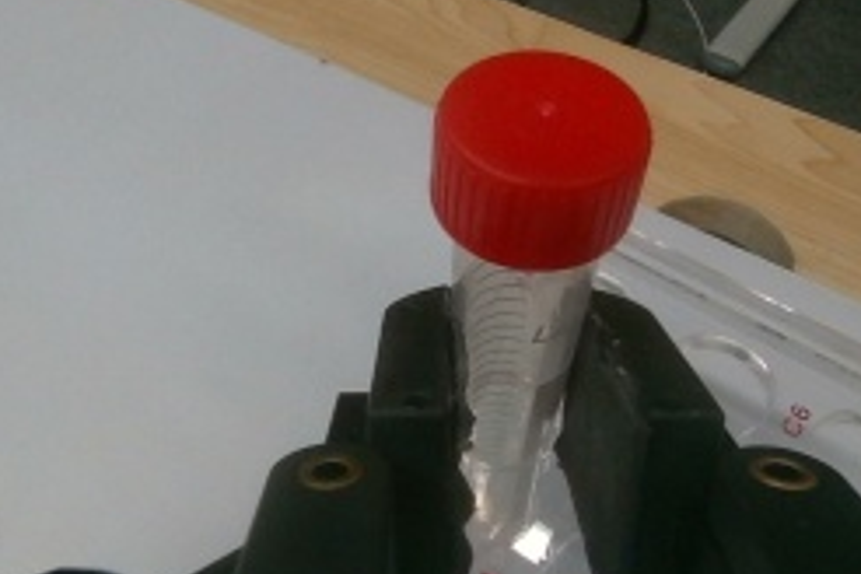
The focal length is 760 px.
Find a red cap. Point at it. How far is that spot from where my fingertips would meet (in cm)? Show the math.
Where the fingertips would meet: pixel (496, 358), depth ≈ 11.2 cm
Red cap: pixel (544, 120), depth ≈ 5.9 cm
Forward = object depth − fingertip depth = 5.9 − 11.2 = -5.3 cm
Right of the fingertips ≈ 0.0 cm
Down from the fingertips ≈ -2.2 cm
Distance = √(forward² + right² + down²) = √((-5.3)² + 0.0² + (-2.2)²) = 5.7 cm
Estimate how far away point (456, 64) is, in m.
0.312
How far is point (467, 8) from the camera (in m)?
0.334
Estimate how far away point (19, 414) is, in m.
0.197
